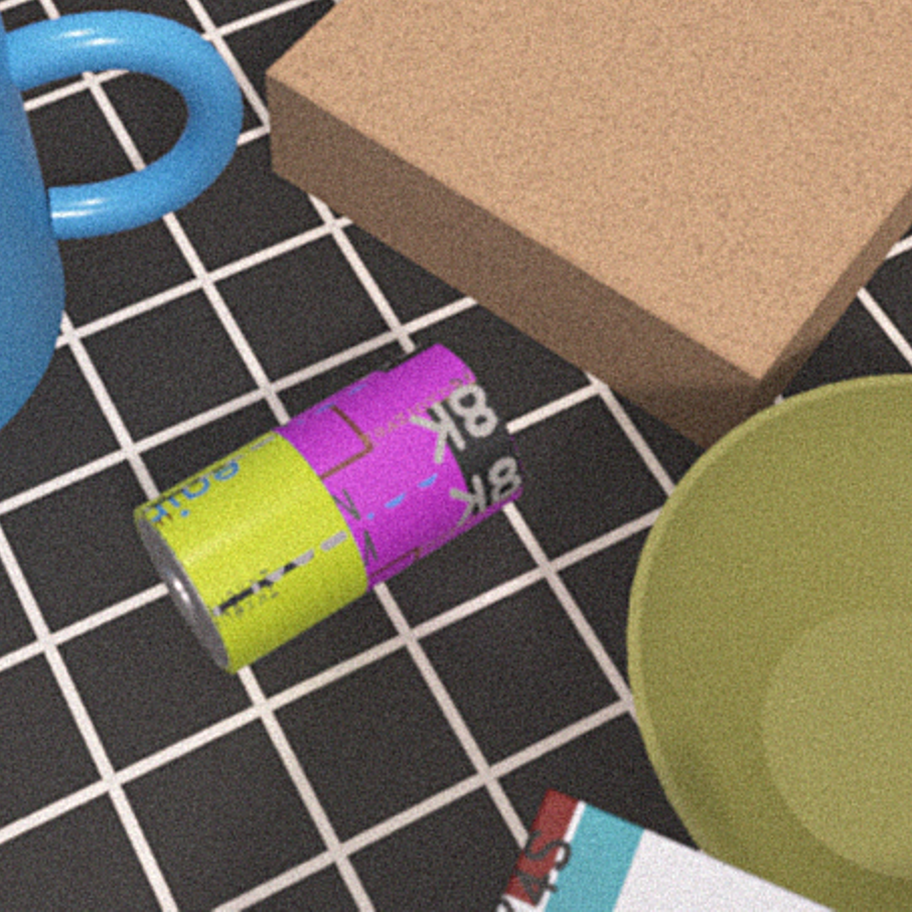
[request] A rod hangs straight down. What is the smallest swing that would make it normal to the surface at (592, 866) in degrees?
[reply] 0
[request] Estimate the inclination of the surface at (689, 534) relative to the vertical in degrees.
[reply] 30
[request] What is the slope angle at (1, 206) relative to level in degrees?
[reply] 90
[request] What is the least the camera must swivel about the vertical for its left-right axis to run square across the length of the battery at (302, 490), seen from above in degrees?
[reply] 50
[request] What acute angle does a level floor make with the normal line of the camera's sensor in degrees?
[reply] 62
